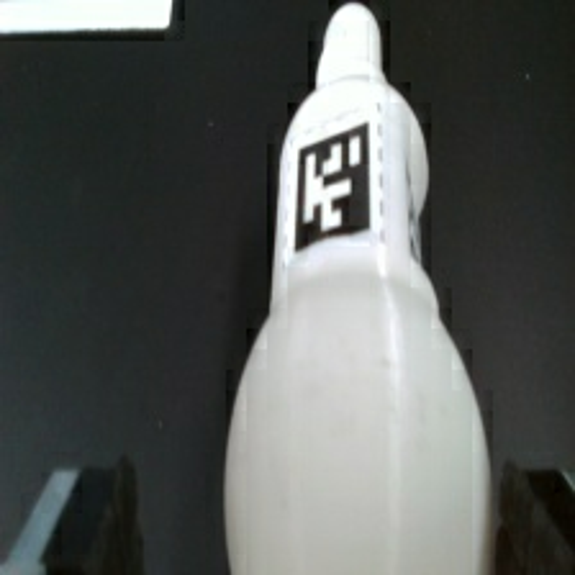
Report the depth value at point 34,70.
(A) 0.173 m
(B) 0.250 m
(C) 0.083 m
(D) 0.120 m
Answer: (A) 0.173 m
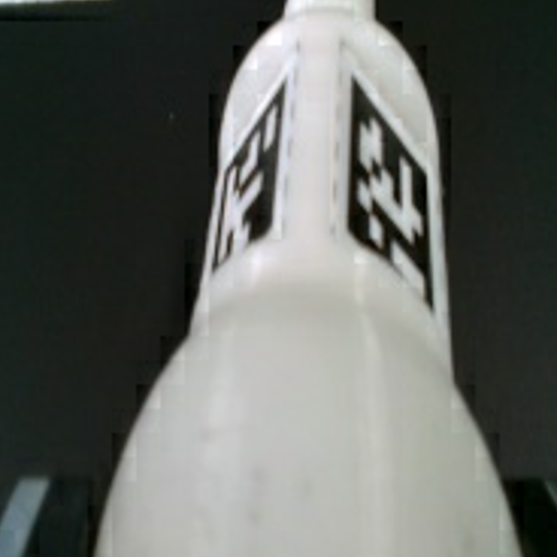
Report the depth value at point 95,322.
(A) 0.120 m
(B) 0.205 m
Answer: (A) 0.120 m
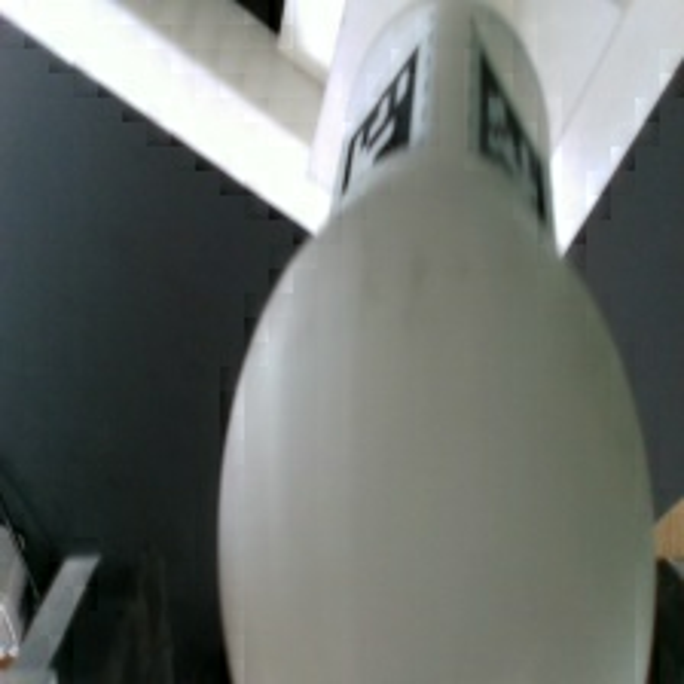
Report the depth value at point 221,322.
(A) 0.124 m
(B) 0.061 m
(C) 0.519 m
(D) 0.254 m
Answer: (D) 0.254 m
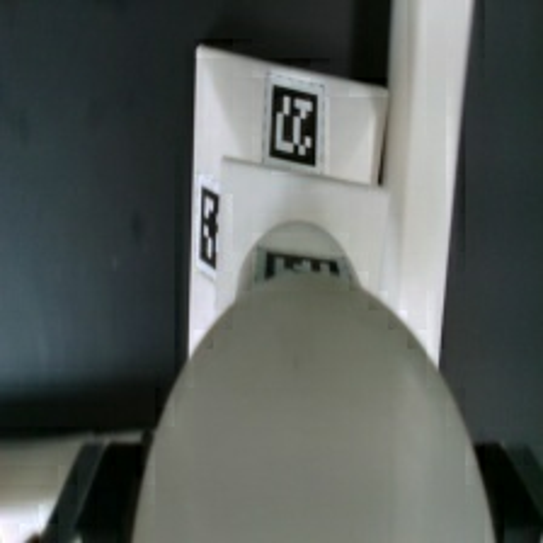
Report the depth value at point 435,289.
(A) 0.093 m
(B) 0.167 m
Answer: (B) 0.167 m
